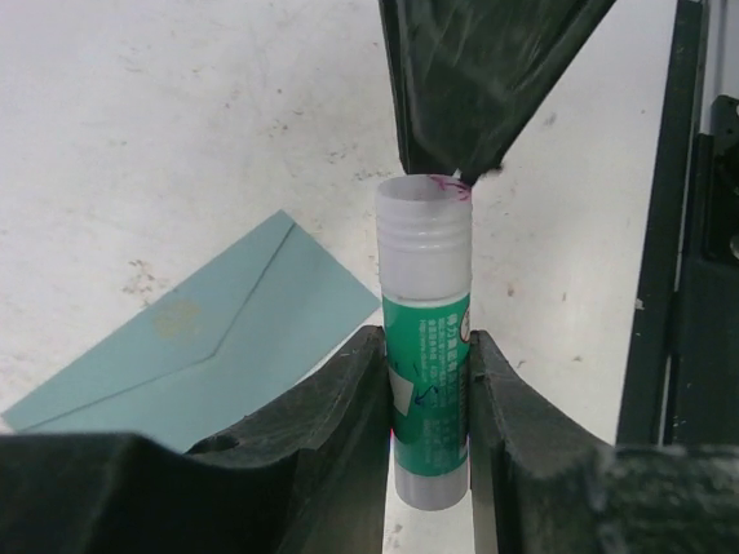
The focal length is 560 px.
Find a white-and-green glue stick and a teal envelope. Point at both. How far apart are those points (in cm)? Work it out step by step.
White-and-green glue stick: pixel (424, 252), depth ≈ 10.8 cm
Teal envelope: pixel (206, 349), depth ≈ 37.5 cm
Difference across the image ≈ 16.6 cm
Depth difference = 37.5 - 10.8 = 26.7 cm
Distance = sqrt(difference across the image^2 + depth difference^2) = sqrt(16.6^2 + 26.7^2) = 31.4 cm
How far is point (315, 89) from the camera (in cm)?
49.1
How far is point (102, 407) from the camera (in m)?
0.349
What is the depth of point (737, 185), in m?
0.494
